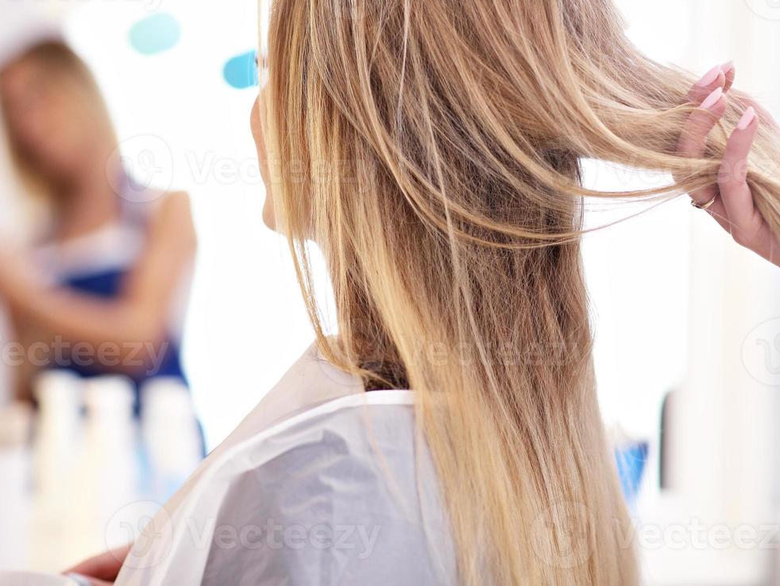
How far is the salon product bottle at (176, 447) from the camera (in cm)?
328.2
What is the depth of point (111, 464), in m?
3.258
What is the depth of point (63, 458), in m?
3.255
